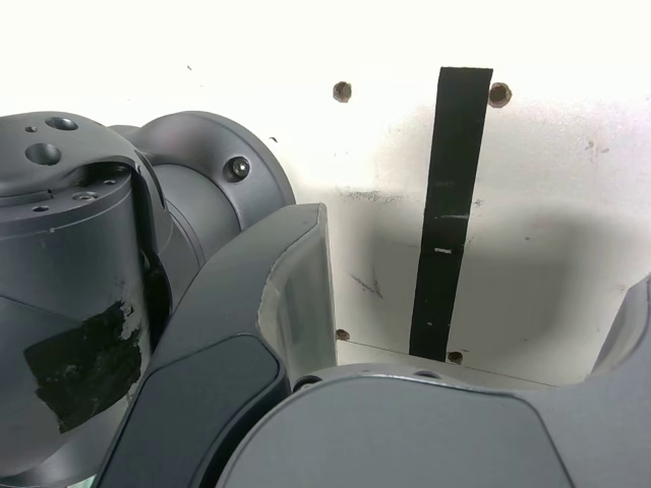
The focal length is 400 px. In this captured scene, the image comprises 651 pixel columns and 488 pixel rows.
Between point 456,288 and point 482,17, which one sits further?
point 456,288

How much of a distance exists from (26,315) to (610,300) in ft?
0.714

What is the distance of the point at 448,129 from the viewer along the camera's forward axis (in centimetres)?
16.7

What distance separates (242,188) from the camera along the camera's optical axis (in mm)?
190

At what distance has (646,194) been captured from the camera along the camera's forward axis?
154 mm

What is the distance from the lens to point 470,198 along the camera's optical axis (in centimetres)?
17.6

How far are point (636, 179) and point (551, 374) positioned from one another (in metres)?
0.105

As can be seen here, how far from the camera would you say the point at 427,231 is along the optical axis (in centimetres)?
18.9

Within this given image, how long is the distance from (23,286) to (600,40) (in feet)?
0.635

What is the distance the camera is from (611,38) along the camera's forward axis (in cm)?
13.7

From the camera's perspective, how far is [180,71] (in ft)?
0.632

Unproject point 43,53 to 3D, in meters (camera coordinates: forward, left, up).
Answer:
(0.212, 0.150, 0.103)

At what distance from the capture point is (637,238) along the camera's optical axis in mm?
162

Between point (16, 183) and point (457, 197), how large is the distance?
0.158m

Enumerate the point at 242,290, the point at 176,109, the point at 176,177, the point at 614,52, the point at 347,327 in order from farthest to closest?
1. the point at 347,327
2. the point at 176,109
3. the point at 176,177
4. the point at 614,52
5. the point at 242,290

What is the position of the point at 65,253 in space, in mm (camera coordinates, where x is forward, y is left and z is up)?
(98, 64, -2)

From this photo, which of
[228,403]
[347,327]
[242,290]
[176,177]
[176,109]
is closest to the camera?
[228,403]

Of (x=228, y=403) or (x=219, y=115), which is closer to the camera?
(x=228, y=403)

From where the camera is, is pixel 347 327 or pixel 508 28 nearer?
pixel 508 28

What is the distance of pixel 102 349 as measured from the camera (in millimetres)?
116

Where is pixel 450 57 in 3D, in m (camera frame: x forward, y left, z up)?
(0.155, -0.050, 0.074)

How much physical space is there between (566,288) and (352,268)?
0.101 meters

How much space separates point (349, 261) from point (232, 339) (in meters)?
0.140
